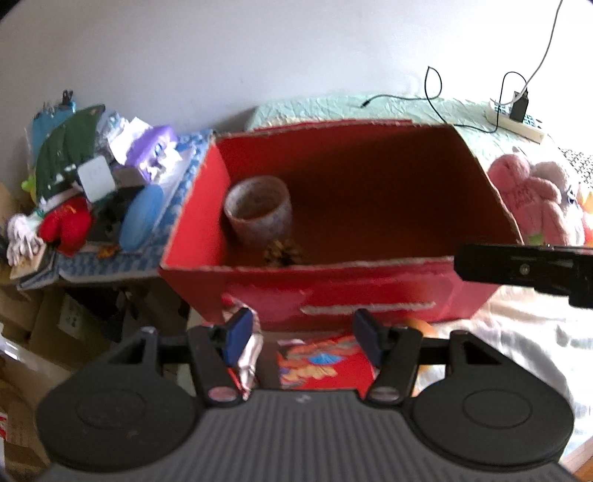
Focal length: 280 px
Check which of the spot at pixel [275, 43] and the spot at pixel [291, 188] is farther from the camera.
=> Of the pair the spot at pixel [275, 43] and the spot at pixel [291, 188], the one farther out is the spot at pixel [275, 43].
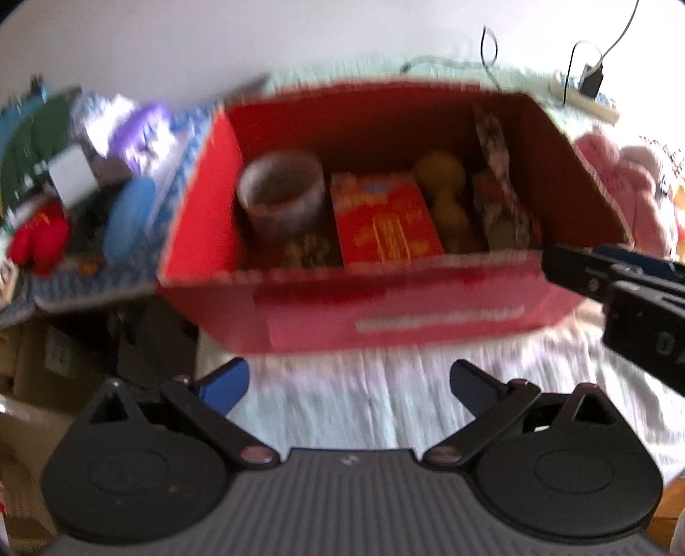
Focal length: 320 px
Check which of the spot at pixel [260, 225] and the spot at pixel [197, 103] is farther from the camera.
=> Of the pair the spot at pixel [260, 225] and the spot at pixel [197, 103], the one farther out is the spot at pixel [197, 103].
